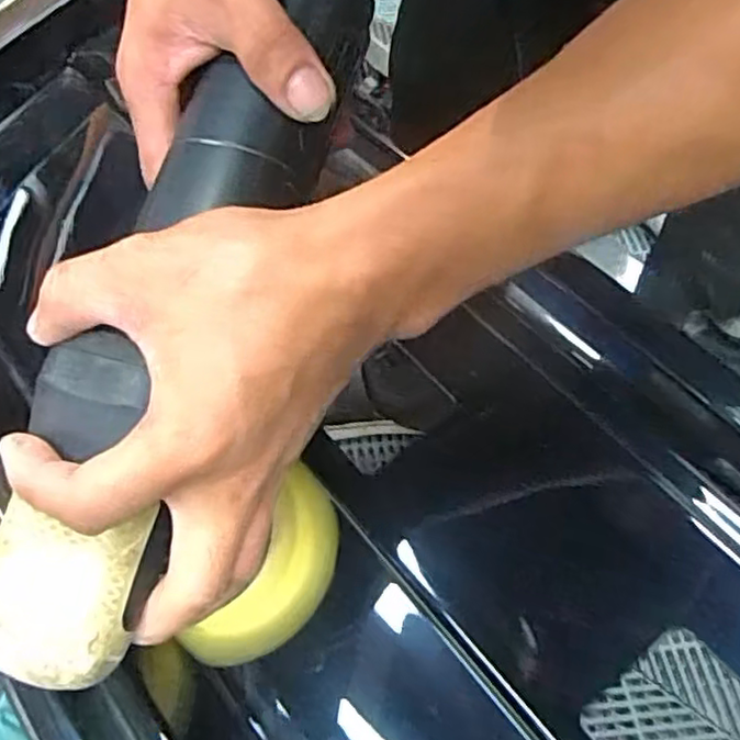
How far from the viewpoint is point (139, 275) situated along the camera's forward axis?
22.7 centimetres

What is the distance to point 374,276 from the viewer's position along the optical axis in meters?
0.23

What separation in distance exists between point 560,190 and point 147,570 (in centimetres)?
18.5

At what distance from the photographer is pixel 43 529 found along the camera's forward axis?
0.781ft

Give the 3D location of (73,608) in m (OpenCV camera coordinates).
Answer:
(-0.097, 0.078, 0.228)

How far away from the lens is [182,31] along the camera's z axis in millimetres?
288

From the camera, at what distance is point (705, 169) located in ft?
0.80

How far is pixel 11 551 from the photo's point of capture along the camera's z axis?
0.24 m

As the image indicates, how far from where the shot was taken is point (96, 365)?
0.25 m

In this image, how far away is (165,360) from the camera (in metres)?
0.22

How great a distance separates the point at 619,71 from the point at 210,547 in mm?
196

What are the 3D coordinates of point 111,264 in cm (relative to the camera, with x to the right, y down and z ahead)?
(-8.3, -3.3, 23.0)

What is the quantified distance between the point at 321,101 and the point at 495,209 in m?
0.09

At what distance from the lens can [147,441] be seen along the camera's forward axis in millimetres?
213

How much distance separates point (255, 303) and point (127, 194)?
17.69 inches

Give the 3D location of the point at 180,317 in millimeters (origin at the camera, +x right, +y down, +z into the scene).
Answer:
(-58, -16, 221)

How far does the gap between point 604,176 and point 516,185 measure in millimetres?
29
